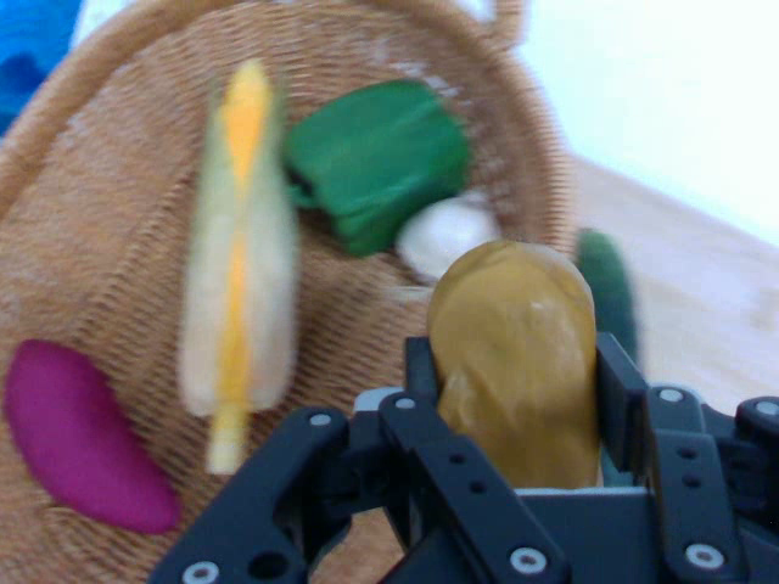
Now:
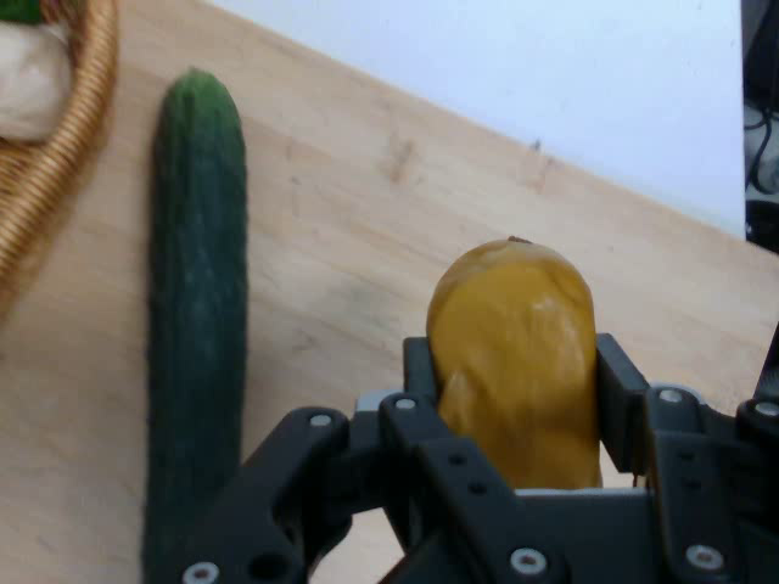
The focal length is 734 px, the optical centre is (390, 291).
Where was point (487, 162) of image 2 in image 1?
out of view
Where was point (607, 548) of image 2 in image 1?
on the gripper
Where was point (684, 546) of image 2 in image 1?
on the gripper
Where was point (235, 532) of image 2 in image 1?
on the gripper
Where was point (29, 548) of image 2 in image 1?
out of view
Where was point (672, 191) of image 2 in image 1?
out of view
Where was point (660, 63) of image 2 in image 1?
out of view
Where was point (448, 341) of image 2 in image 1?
moved
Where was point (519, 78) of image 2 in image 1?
out of view
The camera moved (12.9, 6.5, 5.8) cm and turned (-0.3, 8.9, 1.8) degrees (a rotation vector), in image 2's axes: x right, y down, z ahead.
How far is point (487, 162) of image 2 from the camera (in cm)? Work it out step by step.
In image 1: out of view, so can't triangulate
Estimated depth ~ 34.4 cm
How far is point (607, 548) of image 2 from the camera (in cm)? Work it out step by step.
In image 1: it moves with the camera, so can't triangulate
Estimated depth ~ 10.5 cm
